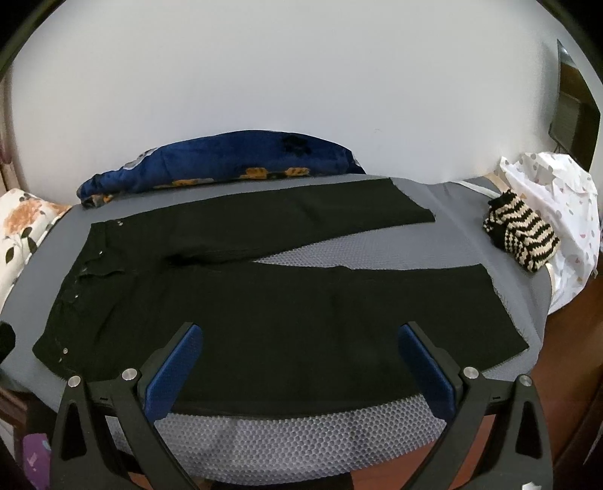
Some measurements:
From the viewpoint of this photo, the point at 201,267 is 31.4 cm away.
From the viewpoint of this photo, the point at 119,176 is 46.0 cm away.
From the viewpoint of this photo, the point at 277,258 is 35.0 cm away.
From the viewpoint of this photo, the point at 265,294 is 28.8 cm away.
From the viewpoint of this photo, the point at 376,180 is 55.8 cm away.
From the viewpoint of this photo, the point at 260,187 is 51.7 cm away.
